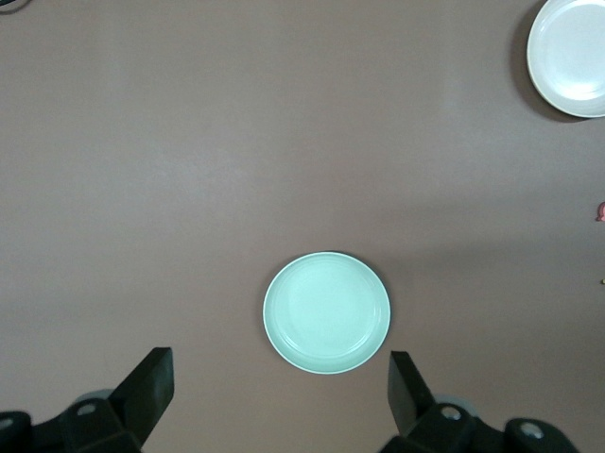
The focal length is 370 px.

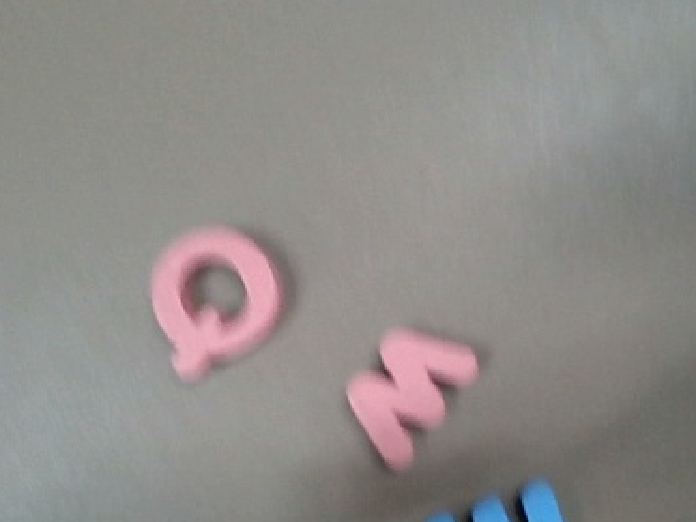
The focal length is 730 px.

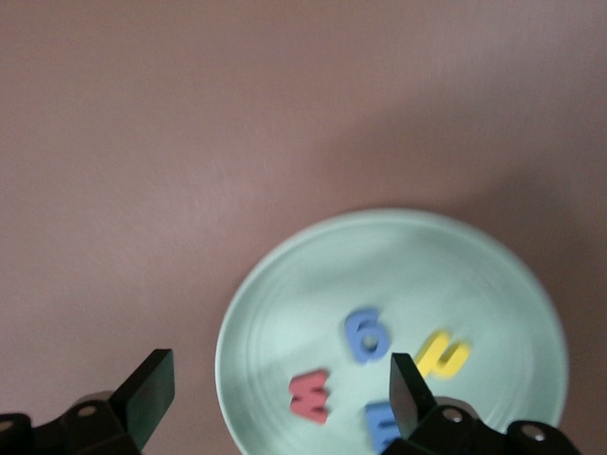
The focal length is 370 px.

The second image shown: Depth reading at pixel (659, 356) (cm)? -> About 18.5 centimetres.
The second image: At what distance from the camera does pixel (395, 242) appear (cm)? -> About 19.6 centimetres.
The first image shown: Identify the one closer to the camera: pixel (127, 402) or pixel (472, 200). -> Pixel (127, 402).
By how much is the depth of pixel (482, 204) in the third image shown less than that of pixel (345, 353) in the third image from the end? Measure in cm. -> 38.1 centimetres.
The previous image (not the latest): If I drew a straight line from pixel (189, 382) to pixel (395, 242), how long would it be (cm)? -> About 6.7 centimetres.
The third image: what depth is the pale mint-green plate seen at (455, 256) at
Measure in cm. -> About 21.4 centimetres.
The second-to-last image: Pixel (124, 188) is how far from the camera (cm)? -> About 20.6 centimetres.
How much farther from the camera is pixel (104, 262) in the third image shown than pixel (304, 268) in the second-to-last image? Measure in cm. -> 4.4 centimetres.
